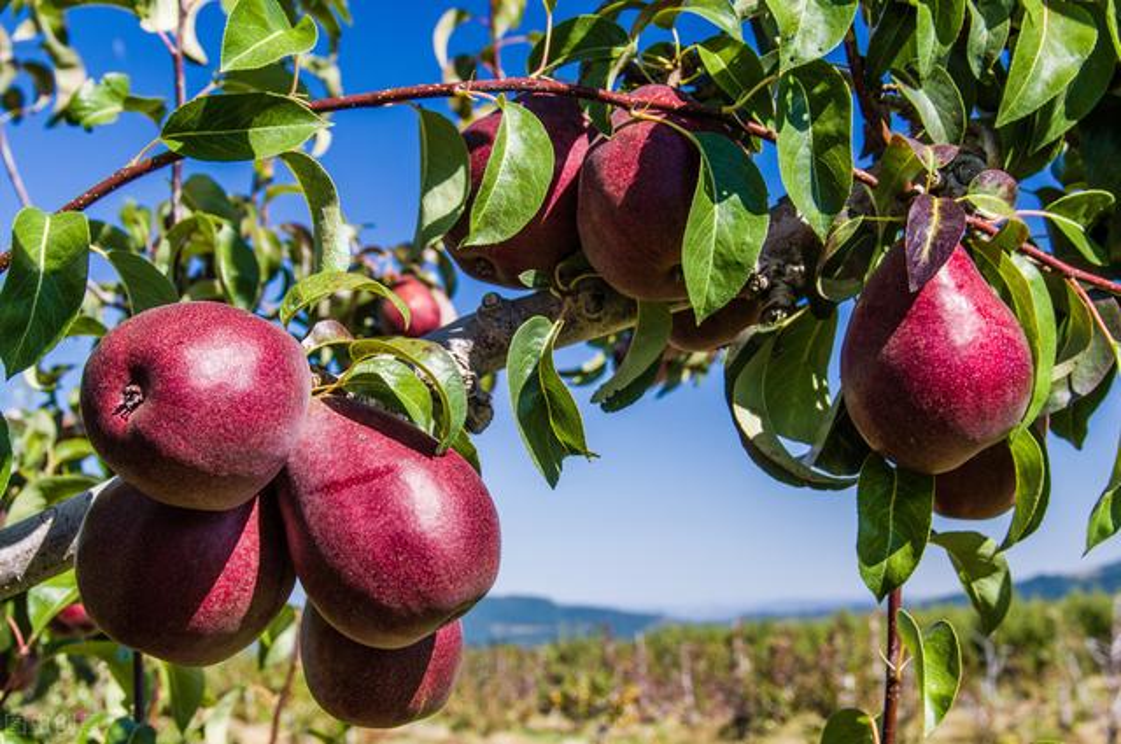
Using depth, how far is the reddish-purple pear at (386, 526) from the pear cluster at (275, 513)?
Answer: ~5.1 centimetres
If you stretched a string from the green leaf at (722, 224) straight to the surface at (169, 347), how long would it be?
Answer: ~19.1 centimetres
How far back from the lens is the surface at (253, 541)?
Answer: ~57.1 centimetres
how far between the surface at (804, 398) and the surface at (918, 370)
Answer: ~10.4 centimetres
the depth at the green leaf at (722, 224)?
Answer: ~56.2 centimetres
